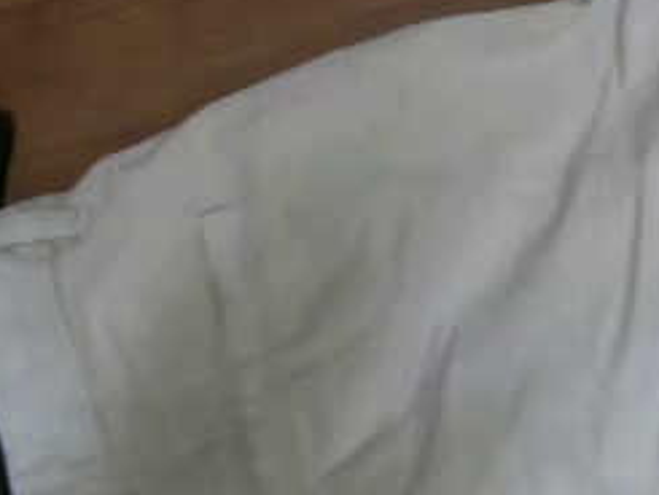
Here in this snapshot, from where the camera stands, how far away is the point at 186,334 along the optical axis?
369mm

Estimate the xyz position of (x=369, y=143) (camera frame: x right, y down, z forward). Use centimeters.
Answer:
(1.8, -4.3, 37.3)

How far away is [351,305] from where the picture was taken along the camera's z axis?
1.193 ft

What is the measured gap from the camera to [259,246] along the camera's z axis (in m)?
0.371

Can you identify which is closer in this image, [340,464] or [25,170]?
[340,464]

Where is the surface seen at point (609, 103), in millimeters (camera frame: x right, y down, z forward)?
(120, -62, 364)

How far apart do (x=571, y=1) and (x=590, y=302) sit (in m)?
0.131

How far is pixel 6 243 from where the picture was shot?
0.376m

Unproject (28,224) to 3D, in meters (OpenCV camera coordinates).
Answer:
(-0.120, -0.009, 0.380)

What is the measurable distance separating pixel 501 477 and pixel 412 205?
0.388 ft

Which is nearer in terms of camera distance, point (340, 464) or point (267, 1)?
point (340, 464)

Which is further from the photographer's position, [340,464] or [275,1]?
[275,1]

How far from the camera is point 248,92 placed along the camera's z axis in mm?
381

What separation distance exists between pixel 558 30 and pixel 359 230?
0.121 metres

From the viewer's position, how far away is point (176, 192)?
0.378 metres

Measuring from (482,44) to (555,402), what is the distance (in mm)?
155

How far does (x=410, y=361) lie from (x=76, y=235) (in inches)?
5.78

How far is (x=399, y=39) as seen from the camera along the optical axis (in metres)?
0.378

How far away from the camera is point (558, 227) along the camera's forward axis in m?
0.359

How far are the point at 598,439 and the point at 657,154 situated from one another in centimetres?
12.3

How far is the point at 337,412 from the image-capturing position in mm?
358
